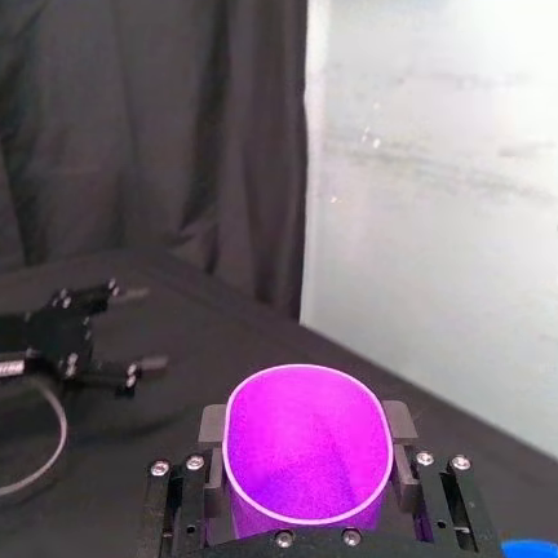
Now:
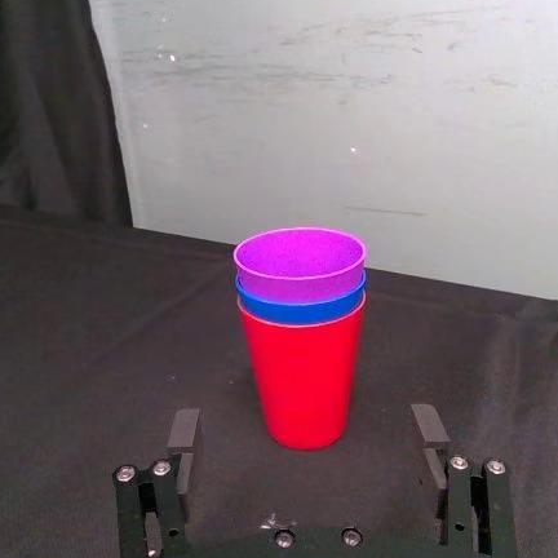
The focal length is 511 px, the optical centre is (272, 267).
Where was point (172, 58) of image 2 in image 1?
[376, 143]
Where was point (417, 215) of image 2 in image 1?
out of view
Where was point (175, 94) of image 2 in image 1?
[371, 177]
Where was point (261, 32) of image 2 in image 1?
[481, 137]
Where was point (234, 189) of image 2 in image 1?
[414, 283]
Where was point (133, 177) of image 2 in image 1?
[311, 244]
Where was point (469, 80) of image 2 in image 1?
out of view
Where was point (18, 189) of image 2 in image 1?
[206, 242]
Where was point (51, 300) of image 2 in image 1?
hidden
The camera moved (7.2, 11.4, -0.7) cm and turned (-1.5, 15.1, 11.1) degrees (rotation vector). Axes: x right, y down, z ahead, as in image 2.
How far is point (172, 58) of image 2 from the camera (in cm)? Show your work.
Match in image 1: (376, 143)
Lens distortion: small
With the camera's turn undone = (376, 143) rotated by (1.5, -15.1, -11.1) degrees = (214, 126)
Shift in y = 126 - 58 = 68 px
Pixels from centre = 126 - 267 = -141 px
Depth = (focal length * move down - pixels from centre * move ahead) / shift = (511 * 11.4 - (-141) * (-0.7)) / 68 = (5825.4 - 98.7) / 68 = 5726.7 / 68 = 84.2 cm
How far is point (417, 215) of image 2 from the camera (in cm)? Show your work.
Match in image 1: out of view, so can't triangulate
Estimated depth: about 72.6 cm
